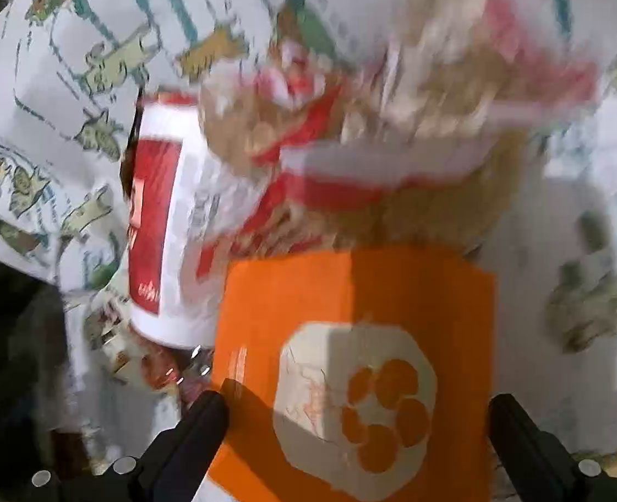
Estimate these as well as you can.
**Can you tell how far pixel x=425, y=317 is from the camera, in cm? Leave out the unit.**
8.3

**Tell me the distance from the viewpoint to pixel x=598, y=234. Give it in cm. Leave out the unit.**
10.1

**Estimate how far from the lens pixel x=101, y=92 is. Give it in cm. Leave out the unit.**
16.1

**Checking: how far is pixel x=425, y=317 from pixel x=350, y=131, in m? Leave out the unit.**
0.050

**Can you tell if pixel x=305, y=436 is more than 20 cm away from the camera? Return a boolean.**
false

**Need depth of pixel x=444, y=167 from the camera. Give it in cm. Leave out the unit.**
7.5

